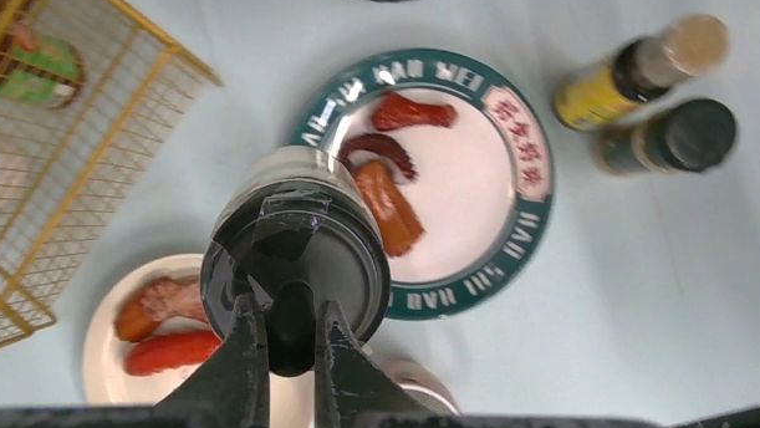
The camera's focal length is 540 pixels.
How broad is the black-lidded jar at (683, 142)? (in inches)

Roughly 1.3 inches.

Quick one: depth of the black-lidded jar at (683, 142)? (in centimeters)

Roughly 29.5 centimeters.

